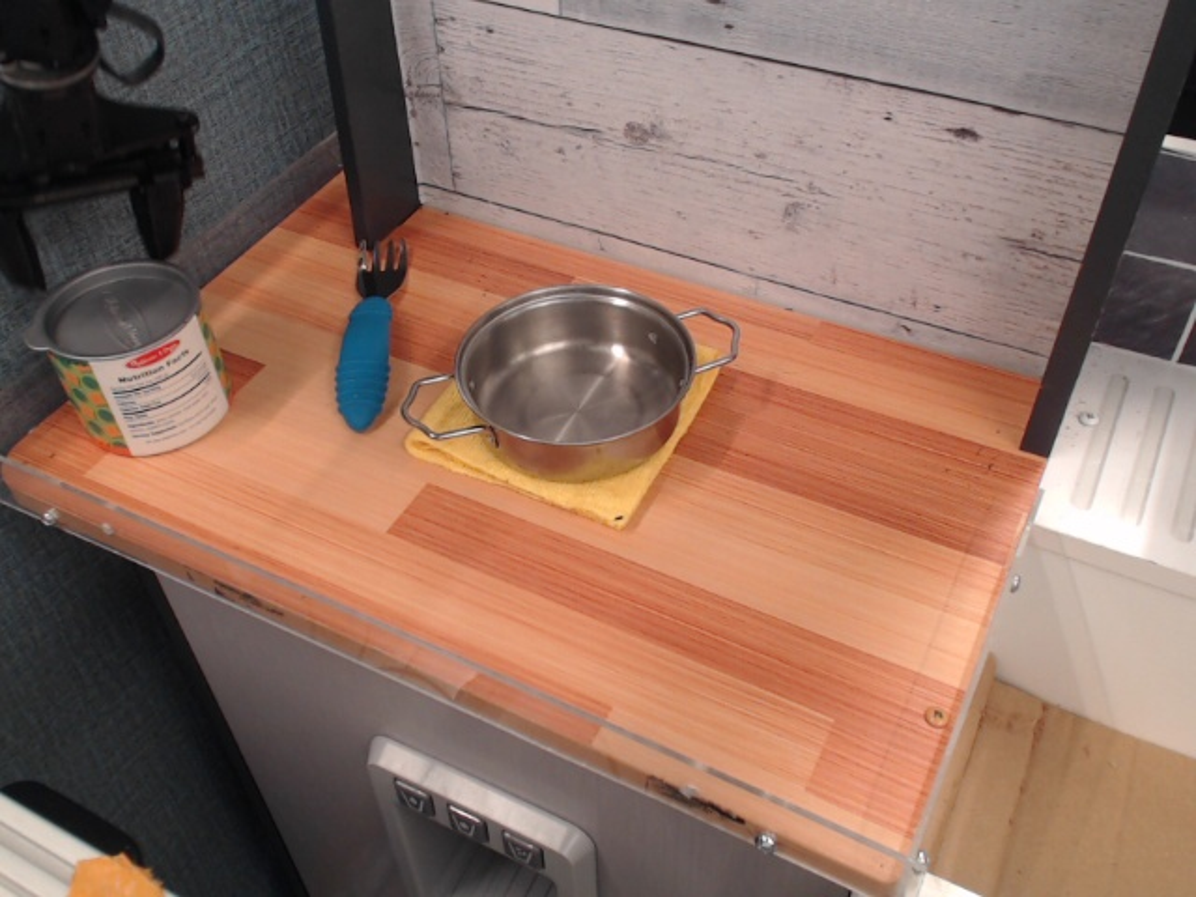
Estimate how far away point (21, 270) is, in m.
0.464
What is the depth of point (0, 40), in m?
0.387
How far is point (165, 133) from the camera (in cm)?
45.2
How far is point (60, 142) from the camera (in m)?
0.426
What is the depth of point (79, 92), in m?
0.412
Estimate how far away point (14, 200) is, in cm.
44.5
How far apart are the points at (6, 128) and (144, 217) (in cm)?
6.8
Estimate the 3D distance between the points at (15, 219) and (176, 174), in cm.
6.3
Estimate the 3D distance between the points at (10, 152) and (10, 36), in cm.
6.0
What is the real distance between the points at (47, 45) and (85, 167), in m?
0.058
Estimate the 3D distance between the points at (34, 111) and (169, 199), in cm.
6.8
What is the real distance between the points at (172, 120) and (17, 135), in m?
0.057
